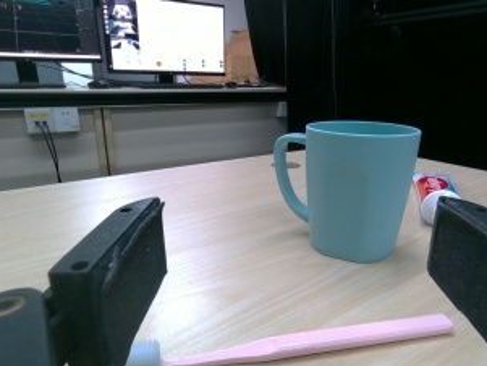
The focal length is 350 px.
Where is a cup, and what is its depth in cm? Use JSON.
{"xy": [359, 190], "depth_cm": 25.1}
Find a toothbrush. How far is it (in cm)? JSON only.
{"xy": [283, 345], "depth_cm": 18.1}
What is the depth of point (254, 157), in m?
0.628
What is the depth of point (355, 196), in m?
0.253
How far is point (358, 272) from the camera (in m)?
0.261
